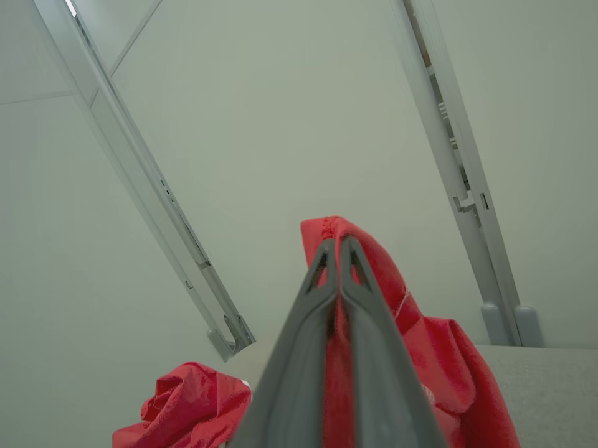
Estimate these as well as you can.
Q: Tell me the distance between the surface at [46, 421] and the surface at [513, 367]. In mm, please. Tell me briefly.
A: Estimated: 1151 mm.
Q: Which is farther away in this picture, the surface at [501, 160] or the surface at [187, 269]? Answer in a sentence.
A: My answer is the surface at [187, 269].
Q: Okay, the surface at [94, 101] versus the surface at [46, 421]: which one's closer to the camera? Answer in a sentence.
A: The surface at [46, 421] is nearer.
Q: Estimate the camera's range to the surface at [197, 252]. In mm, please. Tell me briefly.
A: 1297 mm.
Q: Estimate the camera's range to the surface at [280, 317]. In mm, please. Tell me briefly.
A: Somewhere near 1141 mm.
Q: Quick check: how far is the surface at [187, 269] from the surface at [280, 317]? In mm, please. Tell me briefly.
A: Roughly 453 mm in a straight line.
